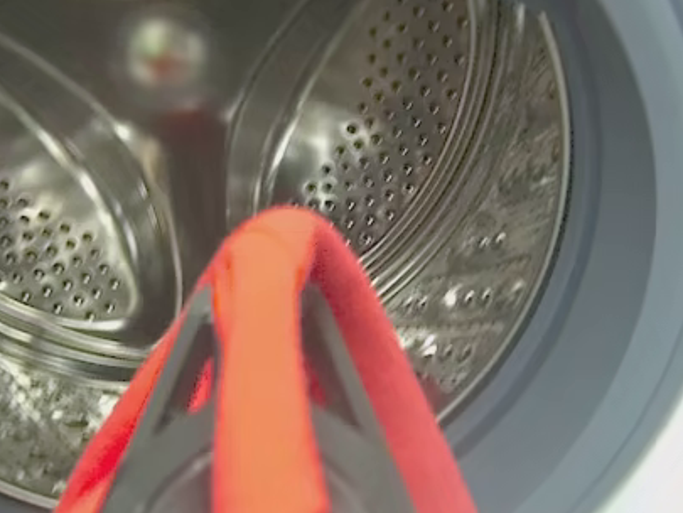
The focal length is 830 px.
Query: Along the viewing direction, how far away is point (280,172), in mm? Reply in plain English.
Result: In camera coordinates, point (280,172) has a depth of 654 mm.
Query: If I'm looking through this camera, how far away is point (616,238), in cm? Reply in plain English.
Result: Seen from the camera, point (616,238) lies at a depth of 30.7 cm.
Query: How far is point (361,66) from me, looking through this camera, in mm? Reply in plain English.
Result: In this image, the depth of point (361,66) is roughly 637 mm.
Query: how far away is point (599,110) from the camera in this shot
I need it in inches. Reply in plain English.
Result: Seen from the camera, point (599,110) lies at a depth of 11.6 in.
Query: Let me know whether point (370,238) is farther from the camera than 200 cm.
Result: No.
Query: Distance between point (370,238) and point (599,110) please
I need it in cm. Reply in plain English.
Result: The vector from point (370,238) to point (599,110) has a length of 39.9 cm.
